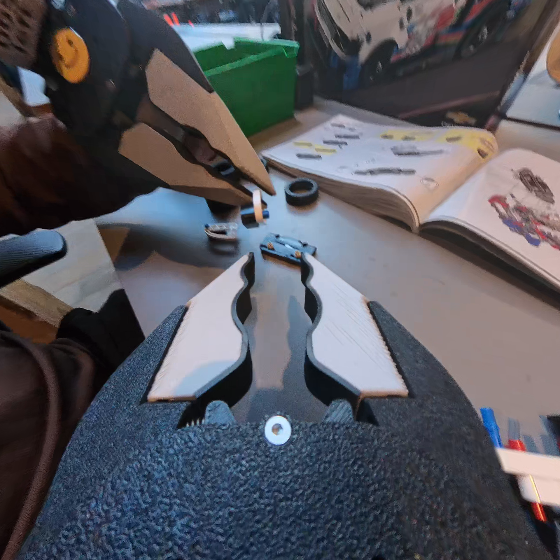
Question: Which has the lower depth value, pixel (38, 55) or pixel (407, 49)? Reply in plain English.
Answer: Pixel (38, 55) and pixel (407, 49) differ in depth, and the closer of them is pixel (38, 55).

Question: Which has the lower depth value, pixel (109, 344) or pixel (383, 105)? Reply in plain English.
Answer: Pixel (109, 344) and pixel (383, 105) differ in depth, and the closer of them is pixel (109, 344).

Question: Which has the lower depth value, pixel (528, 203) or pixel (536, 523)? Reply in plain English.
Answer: Pixel (528, 203) and pixel (536, 523) differ in depth, and the closer of them is pixel (536, 523).

